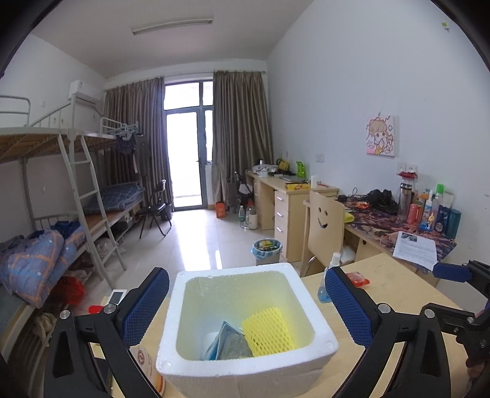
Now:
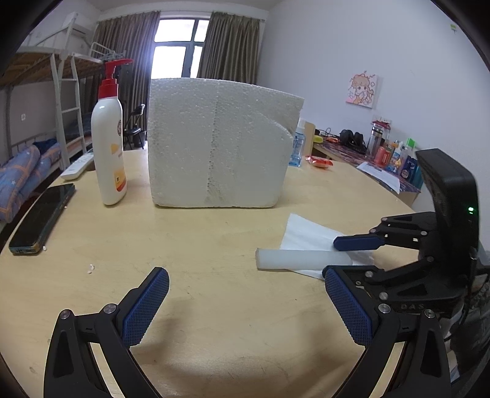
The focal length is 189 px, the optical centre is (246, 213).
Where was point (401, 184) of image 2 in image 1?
[437, 251]
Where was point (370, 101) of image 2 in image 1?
[391, 148]
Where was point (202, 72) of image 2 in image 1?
[217, 137]
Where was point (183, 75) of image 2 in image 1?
[199, 143]
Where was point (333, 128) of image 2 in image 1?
[360, 188]
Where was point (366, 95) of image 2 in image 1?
[386, 142]
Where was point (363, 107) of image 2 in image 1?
[385, 156]
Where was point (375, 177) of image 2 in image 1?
[411, 262]
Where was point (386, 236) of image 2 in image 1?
moved
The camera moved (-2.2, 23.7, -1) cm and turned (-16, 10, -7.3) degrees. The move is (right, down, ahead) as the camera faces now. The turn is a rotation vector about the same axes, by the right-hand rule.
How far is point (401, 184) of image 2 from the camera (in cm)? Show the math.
Match in image 1: (437, 251)
Lens distortion: too large to triangulate
Depth by eye: about 65.7 cm
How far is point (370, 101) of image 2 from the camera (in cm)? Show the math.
Match in image 1: (391, 148)
Lens distortion: too large to triangulate
Depth by eye: about 100.9 cm
